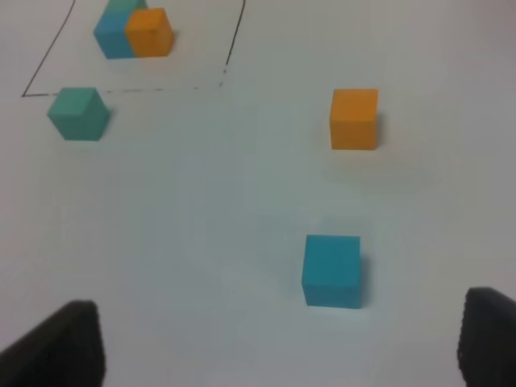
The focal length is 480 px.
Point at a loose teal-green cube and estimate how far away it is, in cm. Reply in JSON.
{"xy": [78, 112], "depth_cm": 51.1}
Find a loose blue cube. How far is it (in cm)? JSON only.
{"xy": [332, 270], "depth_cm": 35.3}
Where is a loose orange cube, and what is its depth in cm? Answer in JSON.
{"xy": [353, 119], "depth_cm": 43.3}
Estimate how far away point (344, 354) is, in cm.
35.3
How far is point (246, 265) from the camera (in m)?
0.412
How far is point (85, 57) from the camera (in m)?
0.649
